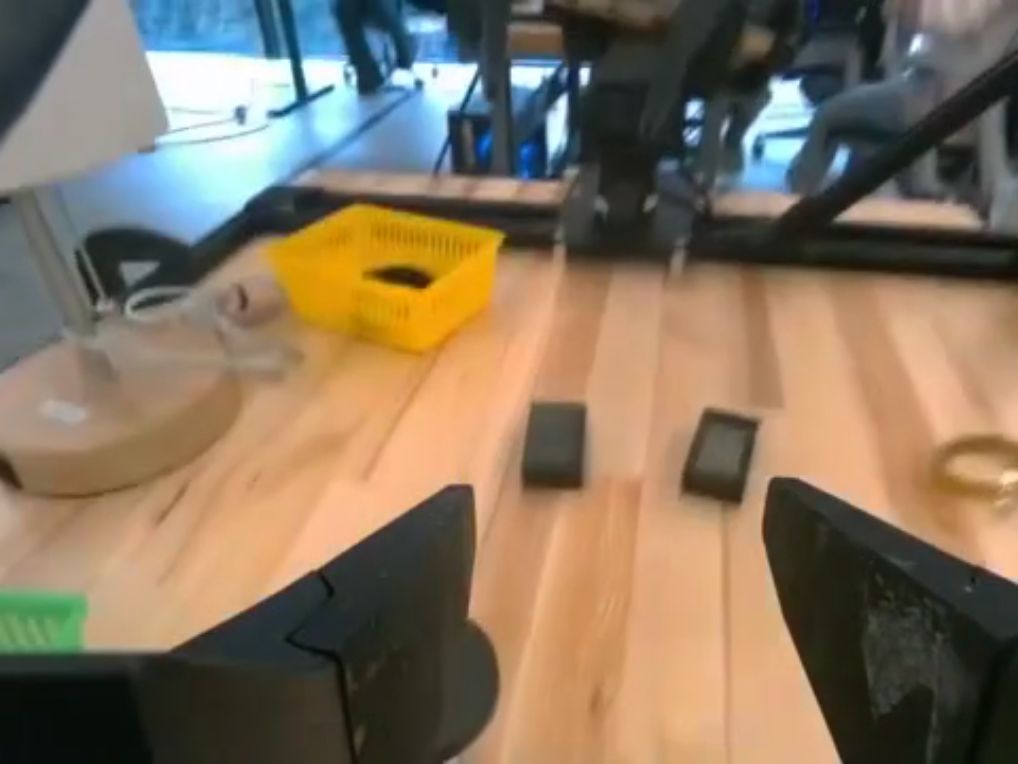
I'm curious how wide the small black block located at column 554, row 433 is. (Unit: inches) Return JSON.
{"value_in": 1.4}
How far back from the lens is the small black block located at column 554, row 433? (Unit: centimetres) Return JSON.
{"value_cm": 40.6}
